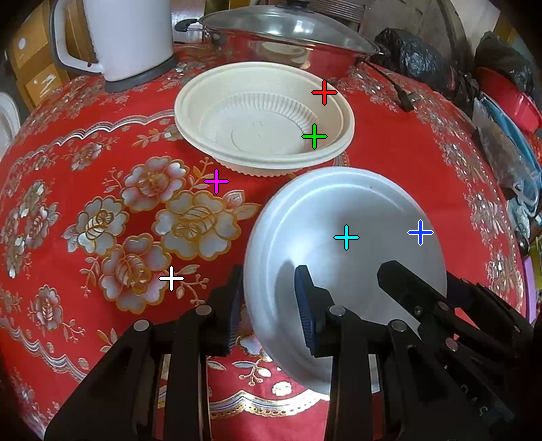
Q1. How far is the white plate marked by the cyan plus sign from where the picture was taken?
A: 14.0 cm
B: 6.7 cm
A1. A

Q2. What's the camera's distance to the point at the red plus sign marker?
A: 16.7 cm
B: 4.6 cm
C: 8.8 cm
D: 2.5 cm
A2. A

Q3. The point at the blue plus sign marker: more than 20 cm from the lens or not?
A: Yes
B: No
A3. B

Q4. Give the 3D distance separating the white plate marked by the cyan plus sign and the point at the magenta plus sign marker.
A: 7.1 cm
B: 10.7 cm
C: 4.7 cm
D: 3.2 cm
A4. B

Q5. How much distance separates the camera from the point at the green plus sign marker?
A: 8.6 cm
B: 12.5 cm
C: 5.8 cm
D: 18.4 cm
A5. D

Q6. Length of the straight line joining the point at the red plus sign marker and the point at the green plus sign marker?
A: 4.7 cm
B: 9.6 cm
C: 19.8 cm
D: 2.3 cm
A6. A

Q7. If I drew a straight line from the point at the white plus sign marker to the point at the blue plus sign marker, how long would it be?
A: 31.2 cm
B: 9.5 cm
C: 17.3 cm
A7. C

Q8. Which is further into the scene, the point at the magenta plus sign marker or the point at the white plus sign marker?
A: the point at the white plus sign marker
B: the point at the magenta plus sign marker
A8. B

